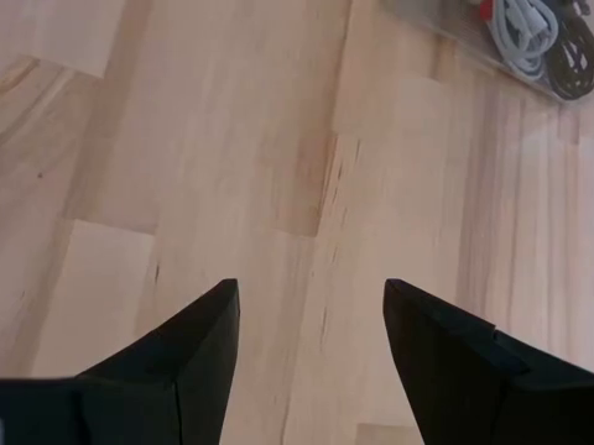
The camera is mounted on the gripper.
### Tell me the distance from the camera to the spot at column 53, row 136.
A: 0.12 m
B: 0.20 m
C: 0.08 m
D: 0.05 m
B

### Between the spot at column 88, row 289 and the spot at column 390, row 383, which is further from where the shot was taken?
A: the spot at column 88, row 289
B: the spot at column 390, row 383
B

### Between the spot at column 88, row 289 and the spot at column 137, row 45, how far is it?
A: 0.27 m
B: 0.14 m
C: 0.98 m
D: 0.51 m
B

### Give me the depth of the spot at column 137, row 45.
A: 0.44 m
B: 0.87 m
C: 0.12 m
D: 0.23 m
D

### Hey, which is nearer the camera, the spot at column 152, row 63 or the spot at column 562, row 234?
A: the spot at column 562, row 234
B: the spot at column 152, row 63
B

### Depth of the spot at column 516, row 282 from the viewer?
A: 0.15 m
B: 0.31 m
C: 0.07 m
B

